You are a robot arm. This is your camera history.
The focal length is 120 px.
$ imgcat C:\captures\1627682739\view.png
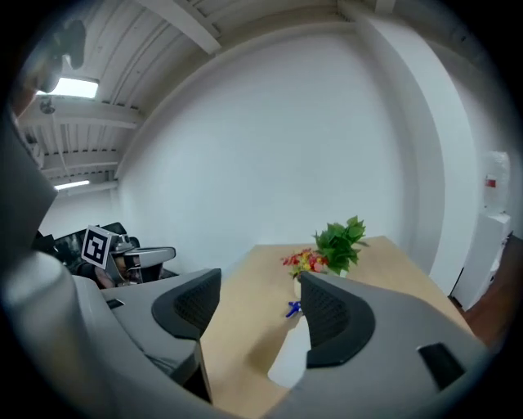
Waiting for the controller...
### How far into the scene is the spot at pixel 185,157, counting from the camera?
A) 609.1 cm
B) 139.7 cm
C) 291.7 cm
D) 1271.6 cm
B

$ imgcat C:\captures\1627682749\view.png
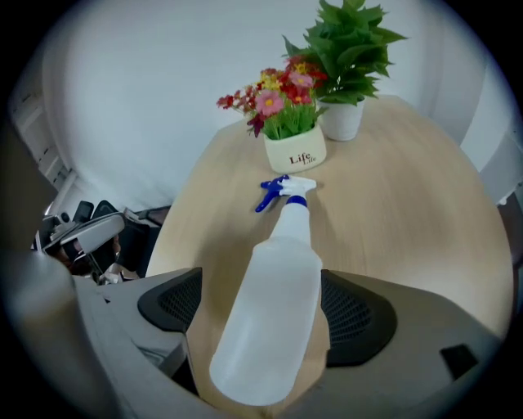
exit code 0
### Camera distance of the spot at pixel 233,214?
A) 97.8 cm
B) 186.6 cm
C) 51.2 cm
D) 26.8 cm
D

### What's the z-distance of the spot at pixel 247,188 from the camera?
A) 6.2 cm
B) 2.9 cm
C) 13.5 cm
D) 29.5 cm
D

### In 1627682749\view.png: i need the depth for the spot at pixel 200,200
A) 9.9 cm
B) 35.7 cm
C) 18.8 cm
B

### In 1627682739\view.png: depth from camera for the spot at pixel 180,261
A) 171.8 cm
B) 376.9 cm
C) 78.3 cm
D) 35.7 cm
A

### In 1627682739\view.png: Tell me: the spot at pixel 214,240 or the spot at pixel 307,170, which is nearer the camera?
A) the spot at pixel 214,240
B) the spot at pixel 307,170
B

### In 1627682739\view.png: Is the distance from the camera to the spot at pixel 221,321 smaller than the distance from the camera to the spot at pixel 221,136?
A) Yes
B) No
A

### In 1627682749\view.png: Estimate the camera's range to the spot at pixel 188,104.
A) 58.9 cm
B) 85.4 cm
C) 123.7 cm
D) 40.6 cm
A

